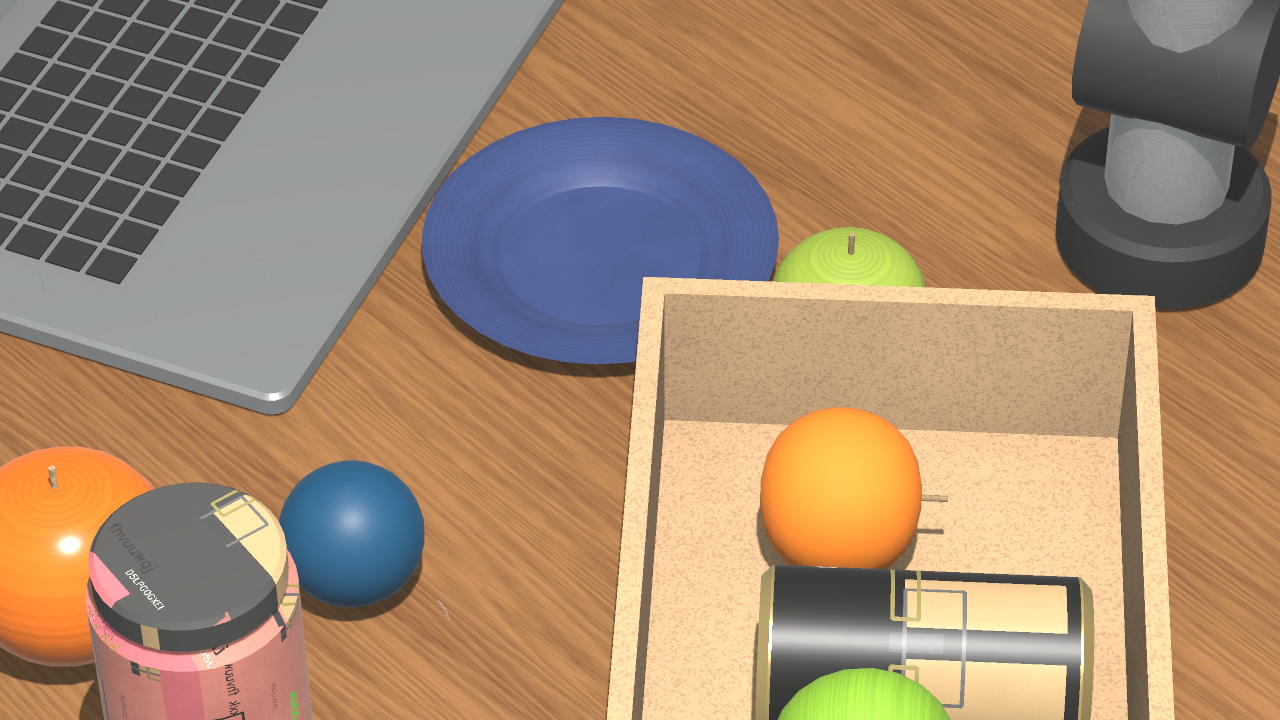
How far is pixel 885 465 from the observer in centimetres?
149.2

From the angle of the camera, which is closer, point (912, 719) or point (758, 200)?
point (912, 719)

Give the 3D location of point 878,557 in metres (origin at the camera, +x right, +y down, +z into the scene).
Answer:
(0.091, 0.075, 1.499)

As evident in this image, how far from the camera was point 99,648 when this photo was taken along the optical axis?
135.6 cm

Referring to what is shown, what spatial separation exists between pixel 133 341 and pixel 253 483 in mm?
87

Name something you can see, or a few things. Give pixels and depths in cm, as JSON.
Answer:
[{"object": "can", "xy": [931, 637], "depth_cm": 143.0}, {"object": "jar", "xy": [196, 610], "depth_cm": 133.1}]

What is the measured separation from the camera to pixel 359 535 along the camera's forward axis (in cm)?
148.9

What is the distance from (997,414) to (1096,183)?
0.406 feet

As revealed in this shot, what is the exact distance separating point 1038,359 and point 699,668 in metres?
0.187

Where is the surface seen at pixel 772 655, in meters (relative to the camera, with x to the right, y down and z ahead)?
(0.048, 0.107, 1.431)

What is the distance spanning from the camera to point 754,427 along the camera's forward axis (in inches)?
62.60

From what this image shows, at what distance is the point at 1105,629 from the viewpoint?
59.63 inches

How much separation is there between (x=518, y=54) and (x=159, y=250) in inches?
7.64

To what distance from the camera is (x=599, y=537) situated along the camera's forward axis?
1.553 metres

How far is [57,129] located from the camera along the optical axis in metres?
1.704

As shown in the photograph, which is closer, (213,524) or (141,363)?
(213,524)

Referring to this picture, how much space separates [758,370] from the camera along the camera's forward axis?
61.79 inches

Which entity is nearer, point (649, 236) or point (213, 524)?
point (213, 524)
